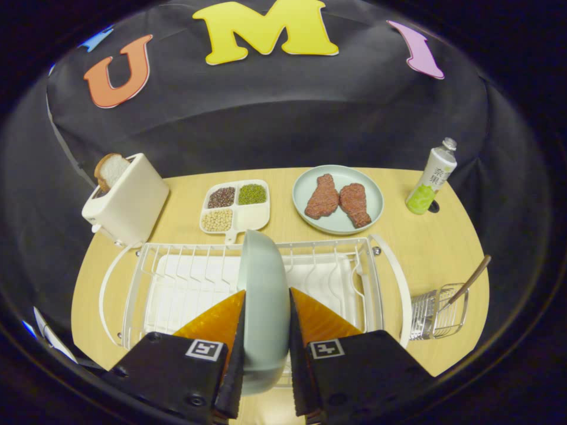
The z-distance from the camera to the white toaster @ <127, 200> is 11.9in.
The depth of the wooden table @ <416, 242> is 13.2in.
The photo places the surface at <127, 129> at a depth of 16.0in.
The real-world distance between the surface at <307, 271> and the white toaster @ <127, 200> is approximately 15.9in.
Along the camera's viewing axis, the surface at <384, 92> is 15.1in out.
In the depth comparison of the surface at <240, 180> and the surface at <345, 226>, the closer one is the surface at <345, 226>.
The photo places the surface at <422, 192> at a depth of 13.1in.
